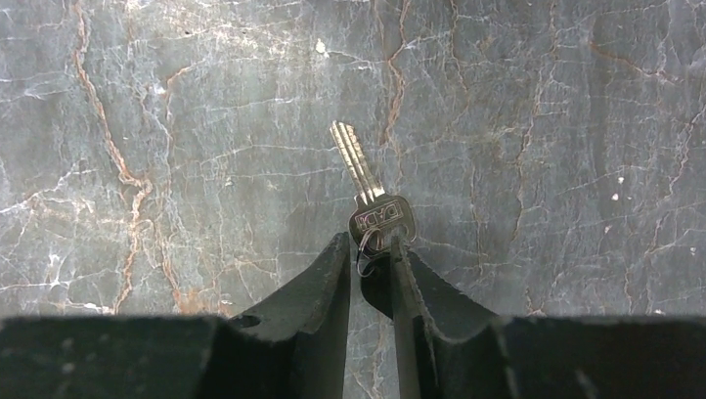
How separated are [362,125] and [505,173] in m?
0.059

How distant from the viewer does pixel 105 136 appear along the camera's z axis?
15.0 centimetres

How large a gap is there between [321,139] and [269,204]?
0.031 meters

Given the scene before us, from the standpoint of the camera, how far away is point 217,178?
15.5cm

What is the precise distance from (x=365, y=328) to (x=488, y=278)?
53 millimetres

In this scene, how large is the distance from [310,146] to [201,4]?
6.1 centimetres

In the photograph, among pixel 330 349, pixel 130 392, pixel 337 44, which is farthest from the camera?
pixel 337 44

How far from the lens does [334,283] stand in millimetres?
98

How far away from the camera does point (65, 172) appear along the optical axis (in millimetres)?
150

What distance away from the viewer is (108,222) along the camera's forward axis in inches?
6.03

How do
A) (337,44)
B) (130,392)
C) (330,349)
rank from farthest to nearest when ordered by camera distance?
(337,44), (330,349), (130,392)

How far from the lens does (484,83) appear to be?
15.8cm

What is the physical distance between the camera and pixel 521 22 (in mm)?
157

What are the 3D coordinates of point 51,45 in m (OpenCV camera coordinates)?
(-0.101, -0.052, 0.145)

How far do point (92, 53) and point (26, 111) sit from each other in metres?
0.030

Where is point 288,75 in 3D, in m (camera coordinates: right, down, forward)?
(-0.023, -0.044, 0.152)

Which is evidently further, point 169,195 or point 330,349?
point 169,195

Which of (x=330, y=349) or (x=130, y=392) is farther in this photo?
(x=330, y=349)

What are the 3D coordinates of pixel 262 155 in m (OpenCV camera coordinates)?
(-0.033, -0.016, 0.155)

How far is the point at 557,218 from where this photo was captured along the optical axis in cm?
16.7

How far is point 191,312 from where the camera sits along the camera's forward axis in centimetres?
15.9

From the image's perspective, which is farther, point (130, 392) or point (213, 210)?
point (213, 210)

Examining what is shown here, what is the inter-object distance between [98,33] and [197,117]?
4.2cm
